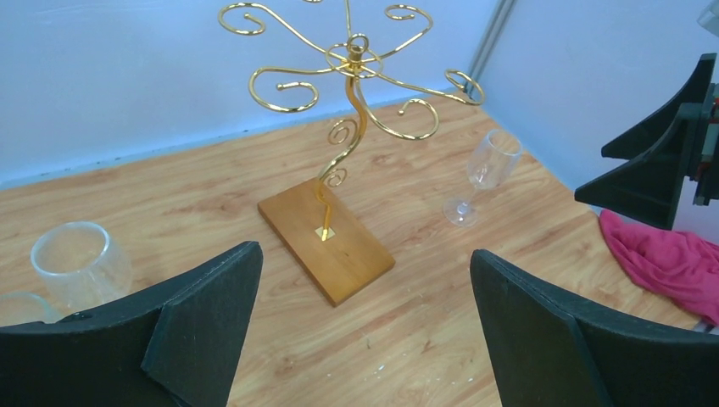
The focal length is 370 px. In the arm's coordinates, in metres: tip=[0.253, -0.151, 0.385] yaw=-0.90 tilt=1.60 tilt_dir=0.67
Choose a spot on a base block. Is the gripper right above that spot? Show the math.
Base block: at (345, 260)
Where the gripper would land: below the image
Offset right in the image ≈ 0.025 m
Offset up in the image ≈ 0.226 m
Image right, in the arm's axes = (cos(yaw), sin(yaw)) = (cos(-0.90), sin(-0.90)) = (0.622, -0.783)
Image up, in the arm's axes = (-sin(yaw), cos(yaw)) = (0.783, 0.622)
Move = offset right × image right + offset up × image up = 0.025 × (0.622, -0.783) + 0.226 × (0.783, 0.622) = (0.193, 0.121) m
New position = tip + move = (0.253, -0.151) + (0.193, 0.121) = (0.446, -0.030) m
Length of the move = √(0.193² + 0.121²) = 0.228 m
Lined up (within 0.02 m)? 0.228 ≥ 0.02, so no
